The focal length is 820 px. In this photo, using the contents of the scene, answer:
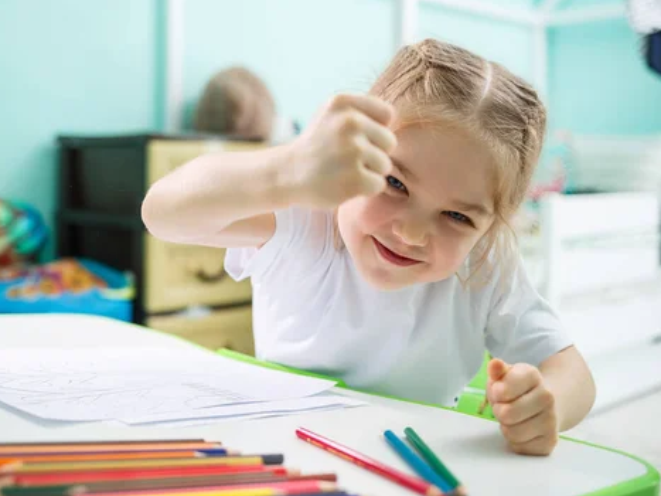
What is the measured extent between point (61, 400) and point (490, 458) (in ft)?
0.90

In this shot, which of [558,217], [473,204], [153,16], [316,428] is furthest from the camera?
[153,16]

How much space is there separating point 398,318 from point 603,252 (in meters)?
1.57

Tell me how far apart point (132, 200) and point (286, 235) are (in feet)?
4.39

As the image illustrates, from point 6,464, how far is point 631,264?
2214 mm

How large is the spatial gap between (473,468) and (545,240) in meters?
1.63

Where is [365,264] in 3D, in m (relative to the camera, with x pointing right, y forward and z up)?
(0.03, 0.70, -0.01)

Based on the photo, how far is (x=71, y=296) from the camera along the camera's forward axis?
1.87 metres

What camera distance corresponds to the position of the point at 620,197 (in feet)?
7.54

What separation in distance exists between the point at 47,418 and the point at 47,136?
1.88m

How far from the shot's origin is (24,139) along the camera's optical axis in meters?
2.17

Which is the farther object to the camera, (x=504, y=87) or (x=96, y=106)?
(x=96, y=106)

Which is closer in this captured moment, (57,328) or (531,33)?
(57,328)

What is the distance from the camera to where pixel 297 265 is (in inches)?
32.3

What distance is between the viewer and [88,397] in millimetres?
549

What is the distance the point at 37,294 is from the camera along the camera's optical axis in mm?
1858

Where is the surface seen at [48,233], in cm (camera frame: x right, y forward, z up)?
(-76, 219, 4)

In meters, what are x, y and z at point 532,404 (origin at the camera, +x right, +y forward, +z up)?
(0.12, 0.51, -0.10)

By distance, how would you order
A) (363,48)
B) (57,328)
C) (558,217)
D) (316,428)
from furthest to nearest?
(363,48) → (558,217) → (57,328) → (316,428)

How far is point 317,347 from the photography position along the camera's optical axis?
0.79 meters

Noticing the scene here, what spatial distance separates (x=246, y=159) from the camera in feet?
1.80

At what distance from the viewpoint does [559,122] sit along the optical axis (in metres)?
3.70

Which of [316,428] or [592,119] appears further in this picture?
[592,119]
